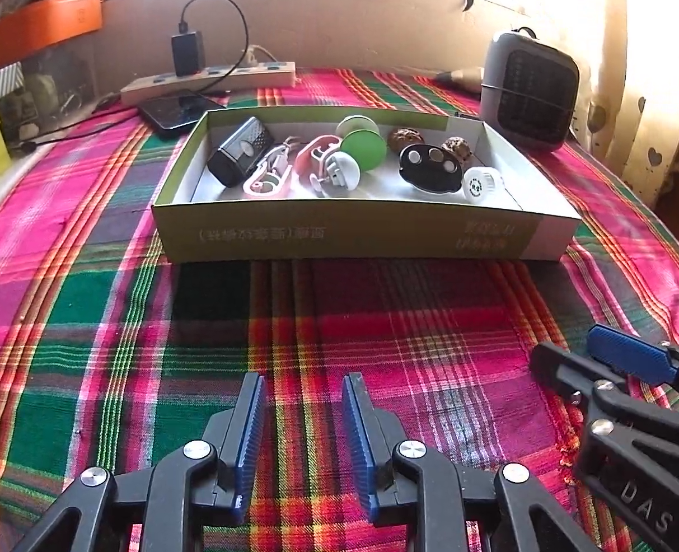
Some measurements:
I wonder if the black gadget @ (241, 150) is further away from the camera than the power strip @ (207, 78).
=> no
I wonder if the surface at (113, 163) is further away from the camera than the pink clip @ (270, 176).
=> yes
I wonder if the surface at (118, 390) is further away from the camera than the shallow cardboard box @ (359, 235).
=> no
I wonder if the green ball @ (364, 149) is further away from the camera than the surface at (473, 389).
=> yes
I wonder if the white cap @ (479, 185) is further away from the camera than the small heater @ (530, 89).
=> no
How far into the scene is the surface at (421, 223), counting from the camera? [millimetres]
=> approx. 164 mm
